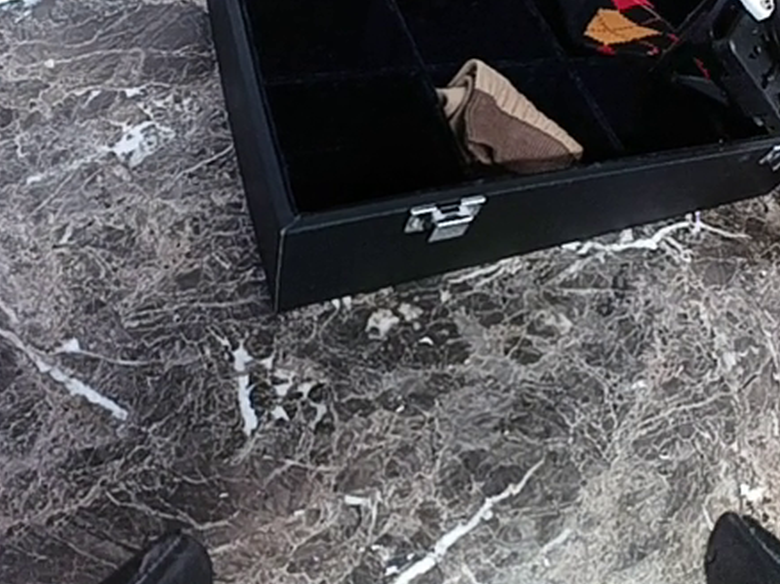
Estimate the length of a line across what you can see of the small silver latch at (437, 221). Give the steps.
True size ≈ 2.8 cm
Opposite edges: (404, 228), (476, 215)
Size in pixels = √((476 − 404)² + (228 − 215)²) = 73 px
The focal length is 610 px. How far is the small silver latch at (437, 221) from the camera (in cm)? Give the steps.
Distance from the camera = focal length × true size ÷ size in pixels = 610 × 2.8 ÷ 73 = 23.4 cm
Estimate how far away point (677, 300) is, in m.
0.34
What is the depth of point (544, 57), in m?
0.34
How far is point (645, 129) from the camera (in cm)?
36.9
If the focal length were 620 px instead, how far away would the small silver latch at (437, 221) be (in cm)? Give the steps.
Distance from the camera = focal length × true size ÷ size in pixels = 620 × 2.8 ÷ 73 = 23.8 cm
